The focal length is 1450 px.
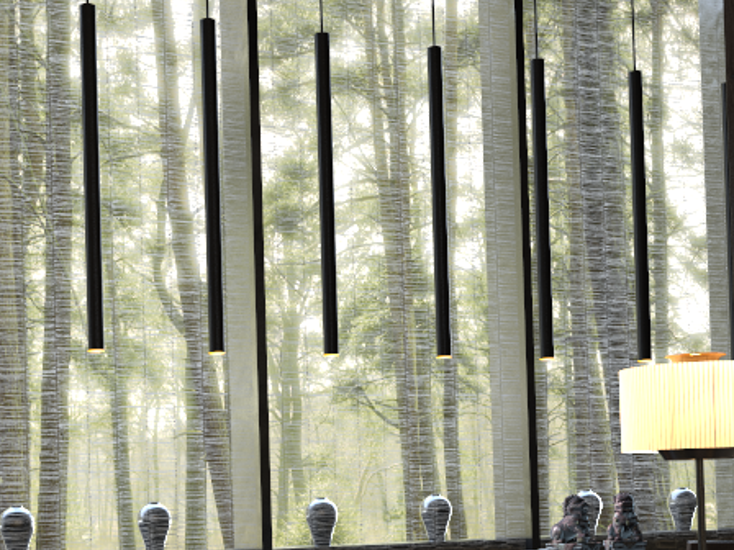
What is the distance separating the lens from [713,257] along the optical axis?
8.51m

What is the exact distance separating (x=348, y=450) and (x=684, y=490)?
13643 millimetres

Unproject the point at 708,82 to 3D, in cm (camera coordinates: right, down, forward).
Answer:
(195, -108, 865)

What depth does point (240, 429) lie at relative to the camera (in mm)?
6744

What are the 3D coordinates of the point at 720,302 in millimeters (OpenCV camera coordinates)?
(1952, 160, 8191)

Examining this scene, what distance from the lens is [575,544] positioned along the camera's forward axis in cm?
570

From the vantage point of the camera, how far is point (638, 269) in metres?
6.40

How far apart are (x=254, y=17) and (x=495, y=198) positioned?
5.08 ft

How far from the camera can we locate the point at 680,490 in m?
7.88

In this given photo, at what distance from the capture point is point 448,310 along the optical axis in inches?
232

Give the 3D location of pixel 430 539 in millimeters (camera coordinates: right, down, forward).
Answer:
(321, 1331, 7239)

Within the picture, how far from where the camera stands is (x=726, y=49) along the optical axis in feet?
13.3

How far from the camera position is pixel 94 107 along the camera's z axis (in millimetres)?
5337

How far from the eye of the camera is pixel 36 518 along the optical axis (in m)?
19.1

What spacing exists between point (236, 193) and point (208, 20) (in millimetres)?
1565

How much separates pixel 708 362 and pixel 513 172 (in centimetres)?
421

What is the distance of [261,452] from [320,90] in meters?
1.81
